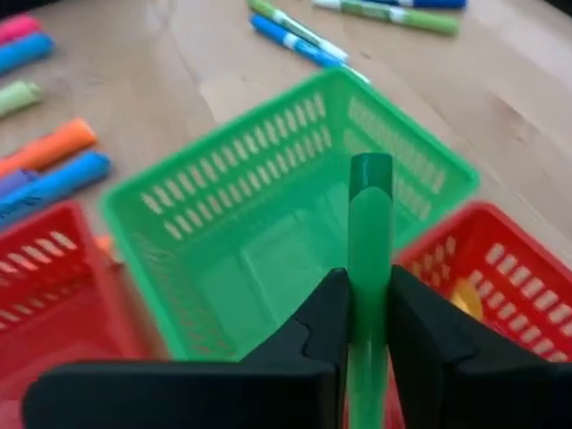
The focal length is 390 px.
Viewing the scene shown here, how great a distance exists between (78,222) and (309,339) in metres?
0.17

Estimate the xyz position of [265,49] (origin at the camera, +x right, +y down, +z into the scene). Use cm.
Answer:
(-1.7, -14.0, 33.4)

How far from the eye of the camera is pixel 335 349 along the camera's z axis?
0.203 ft

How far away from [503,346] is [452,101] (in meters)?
0.25

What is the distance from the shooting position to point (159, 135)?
299 mm

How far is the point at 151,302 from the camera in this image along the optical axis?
0.17 m

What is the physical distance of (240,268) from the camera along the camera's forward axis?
0.753 feet

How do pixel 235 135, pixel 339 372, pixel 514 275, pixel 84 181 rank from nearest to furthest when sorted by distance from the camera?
pixel 339 372, pixel 514 275, pixel 235 135, pixel 84 181

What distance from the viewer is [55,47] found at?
379 millimetres

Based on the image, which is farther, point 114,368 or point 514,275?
point 514,275

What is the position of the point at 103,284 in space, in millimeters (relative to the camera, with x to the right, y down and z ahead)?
(-77, 30, 174)

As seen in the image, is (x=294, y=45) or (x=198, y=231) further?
(x=294, y=45)

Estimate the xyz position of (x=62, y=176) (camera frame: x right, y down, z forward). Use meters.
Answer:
(-0.145, -0.025, 0.270)

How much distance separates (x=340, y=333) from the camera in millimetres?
67

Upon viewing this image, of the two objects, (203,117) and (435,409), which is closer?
(435,409)

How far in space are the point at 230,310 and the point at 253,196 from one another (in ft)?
0.23

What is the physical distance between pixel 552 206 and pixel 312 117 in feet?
0.50

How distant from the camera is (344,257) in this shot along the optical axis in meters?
0.22

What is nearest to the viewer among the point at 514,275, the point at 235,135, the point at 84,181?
the point at 514,275

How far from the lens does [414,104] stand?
0.903 ft

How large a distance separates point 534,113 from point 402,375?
0.25 m

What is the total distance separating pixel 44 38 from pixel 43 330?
0.891 feet

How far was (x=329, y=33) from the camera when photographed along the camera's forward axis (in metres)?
0.33
